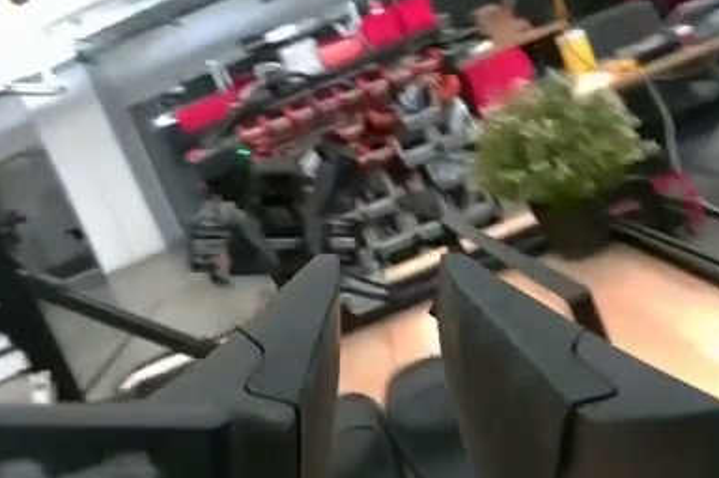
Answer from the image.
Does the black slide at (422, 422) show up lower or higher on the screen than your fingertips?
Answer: lower
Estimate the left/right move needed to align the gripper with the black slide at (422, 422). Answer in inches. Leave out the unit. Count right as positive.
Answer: 1.8
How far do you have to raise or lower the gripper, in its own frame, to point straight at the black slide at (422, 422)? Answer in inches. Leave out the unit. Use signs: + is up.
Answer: -8.3
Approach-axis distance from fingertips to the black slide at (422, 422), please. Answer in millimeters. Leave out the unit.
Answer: 193
